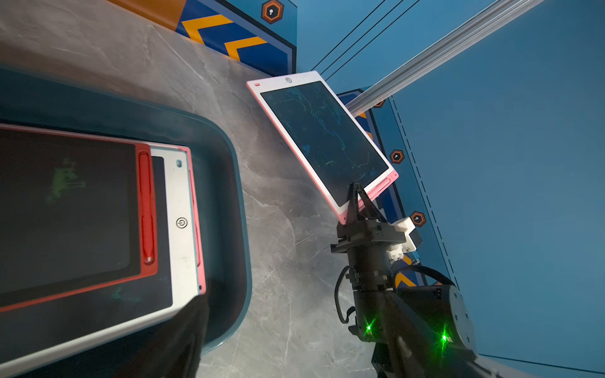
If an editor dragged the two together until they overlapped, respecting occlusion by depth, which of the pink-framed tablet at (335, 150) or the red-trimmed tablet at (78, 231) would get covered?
The pink-framed tablet
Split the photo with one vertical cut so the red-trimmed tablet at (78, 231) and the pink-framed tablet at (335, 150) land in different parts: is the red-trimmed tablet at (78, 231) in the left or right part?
Left
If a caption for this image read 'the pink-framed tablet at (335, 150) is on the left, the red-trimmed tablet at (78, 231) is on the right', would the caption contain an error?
Yes
